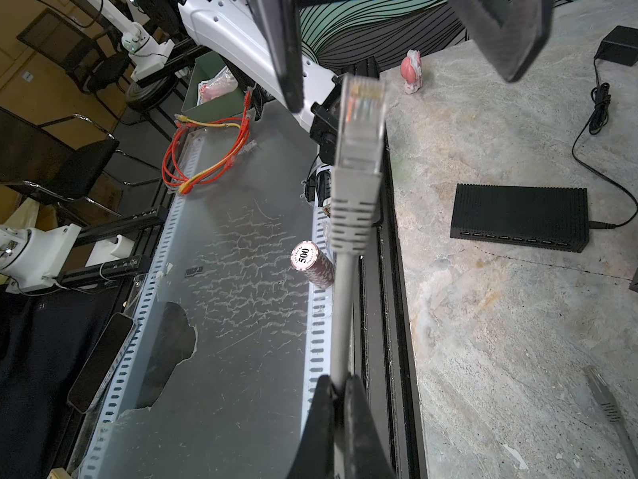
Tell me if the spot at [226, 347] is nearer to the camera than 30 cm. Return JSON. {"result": false}
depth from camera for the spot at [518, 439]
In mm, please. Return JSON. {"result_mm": 249}
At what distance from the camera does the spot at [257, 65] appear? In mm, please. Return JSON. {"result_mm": 338}
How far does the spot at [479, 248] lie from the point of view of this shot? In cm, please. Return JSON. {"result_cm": 33.6}
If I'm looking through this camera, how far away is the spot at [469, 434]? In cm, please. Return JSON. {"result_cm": 26.7}
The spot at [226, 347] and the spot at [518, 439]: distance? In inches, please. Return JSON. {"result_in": 15.0}
